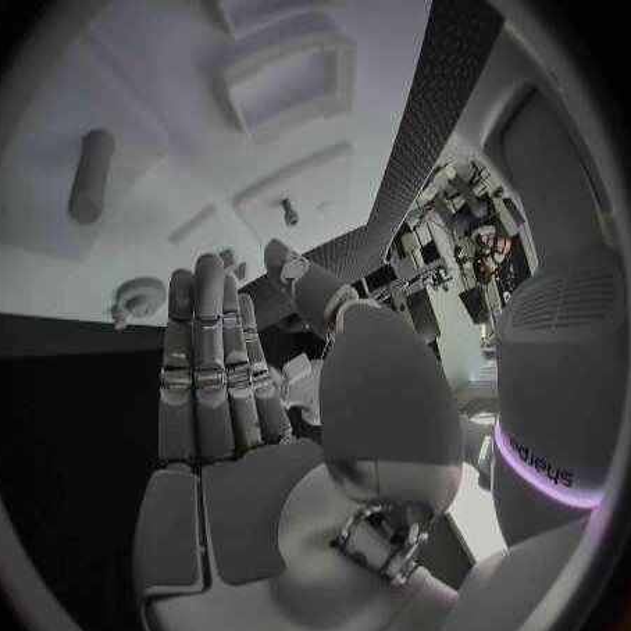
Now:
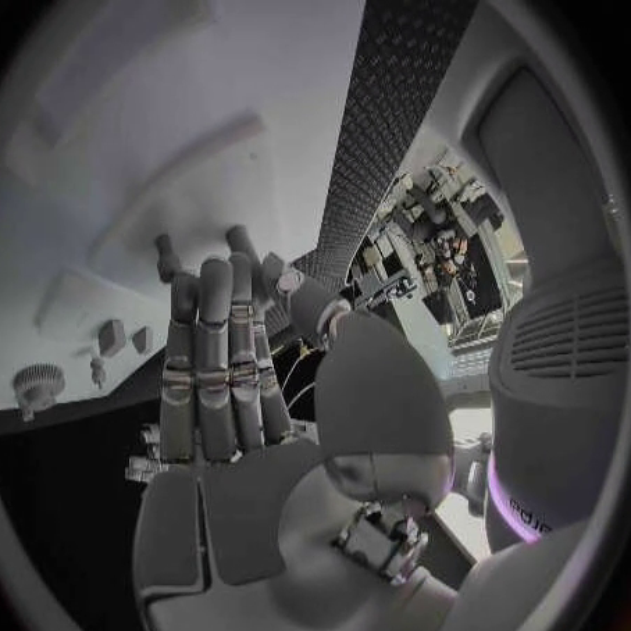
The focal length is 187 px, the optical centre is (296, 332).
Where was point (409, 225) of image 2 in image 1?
[450, 216]
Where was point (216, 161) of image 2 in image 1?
[324, 162]
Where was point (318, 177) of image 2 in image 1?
[375, 175]
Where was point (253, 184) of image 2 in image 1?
[338, 177]
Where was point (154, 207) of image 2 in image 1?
[286, 181]
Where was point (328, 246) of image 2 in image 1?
[376, 223]
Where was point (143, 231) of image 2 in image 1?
[274, 193]
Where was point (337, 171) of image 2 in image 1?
[386, 172]
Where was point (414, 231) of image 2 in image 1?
[455, 222]
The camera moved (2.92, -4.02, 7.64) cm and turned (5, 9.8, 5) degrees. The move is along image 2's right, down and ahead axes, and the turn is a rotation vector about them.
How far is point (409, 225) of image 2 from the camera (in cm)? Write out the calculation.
Match in image 1: (450, 216)
Lens distortion: too large to triangulate
Estimated depth ~ 202.5 cm
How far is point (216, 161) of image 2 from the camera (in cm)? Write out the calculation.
Match in image 1: (324, 162)
Lens distortion: too large to triangulate
Estimated depth ~ 7.2 cm
